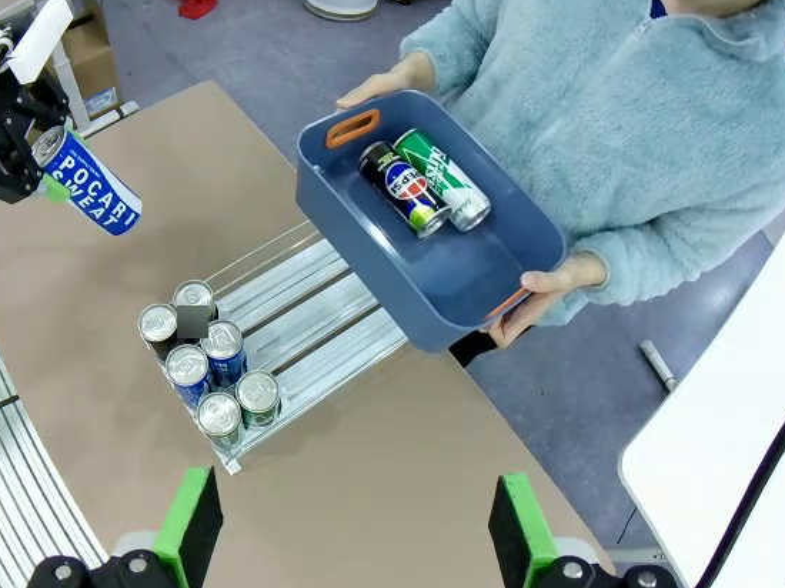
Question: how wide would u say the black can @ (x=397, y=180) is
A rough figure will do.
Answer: Just about 5 centimetres.

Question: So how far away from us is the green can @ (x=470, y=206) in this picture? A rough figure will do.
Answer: About 57 centimetres from the camera.

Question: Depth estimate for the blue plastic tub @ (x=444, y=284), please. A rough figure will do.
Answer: Looks like 59 centimetres.

